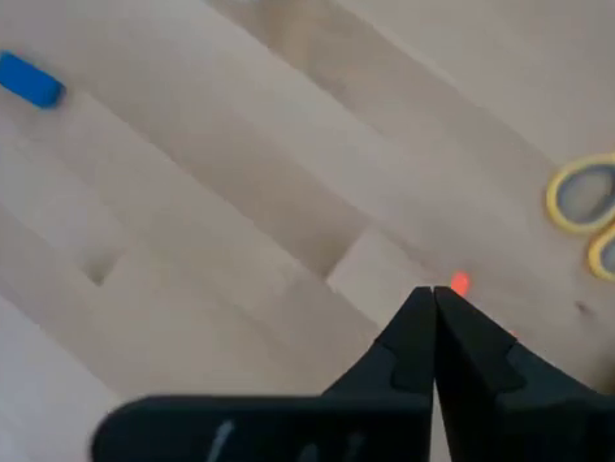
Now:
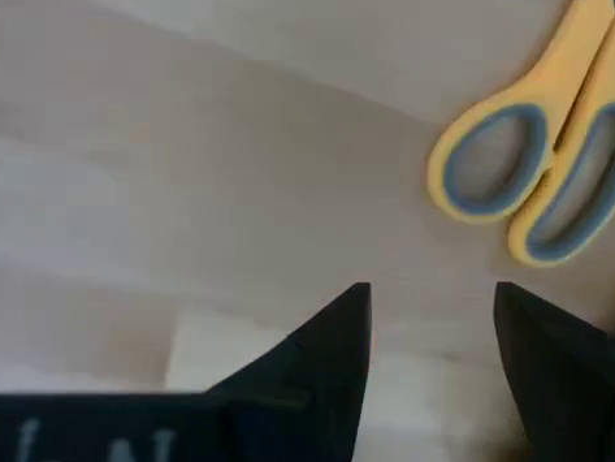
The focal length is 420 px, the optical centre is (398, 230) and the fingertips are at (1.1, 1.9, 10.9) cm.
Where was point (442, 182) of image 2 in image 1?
[555, 199]
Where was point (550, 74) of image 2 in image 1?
out of view
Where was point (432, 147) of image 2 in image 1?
[552, 176]
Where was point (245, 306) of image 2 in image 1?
[406, 242]
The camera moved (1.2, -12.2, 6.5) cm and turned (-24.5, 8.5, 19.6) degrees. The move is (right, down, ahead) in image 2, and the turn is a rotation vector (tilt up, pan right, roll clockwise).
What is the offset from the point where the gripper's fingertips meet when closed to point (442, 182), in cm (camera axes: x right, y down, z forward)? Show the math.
Same point in image 1: (555, 199)
Lens distortion: small
Corrected for the turn = (555, 199) rotated by (24.5, -8.5, -19.6) degrees = (452, -40)
Shift in y = -40 - 182 = -222 px
Pixels from centre = -40 - 230 = -270 px
Depth = (focal length · move down - pixels from centre · move ahead) / shift = (420 · (-12.2) - (-270) · 6.5) / (-222) = (-5124 - (-1755)) / (-222) = -3369 / (-222) = 15.2 cm
Right of the camera = (x - centre x) · depth / focal length = (442 - 398) · 15.2 / 420 = 1.6 cm
Down from the camera = (y - centre y) · depth / focal length = (182 - 230) · 15.2 / 420 = -1.7 cm
Offset = (right, down, depth) - fingertips = (1.6, -1.7, 15.2) - (1.1, 1.9, 10.9) = (0.5, -3.6, 4.3) cm
Would closing now pinch that exact spot? no
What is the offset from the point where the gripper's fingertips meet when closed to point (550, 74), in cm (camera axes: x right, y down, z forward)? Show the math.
Same point in image 1: out of view, so can't triangulate
Depth by eye ≈ 13.4 cm
Right of the camera = (x - centre x) · depth / focal length = (550 - 398) · 13.4 / 420 = 4.8 cm
Down from the camera = (y - centre y) · depth / focal length = (74 - 230) · 13.4 / 420 = -5.0 cm
Offset = (right, down, depth) - fingertips = (4.8, -5.0, 13.4) - (1.1, 1.9, 10.9) = (3.7, -6.9, 2.5) cm
Would closing now pinch that exact spot? no
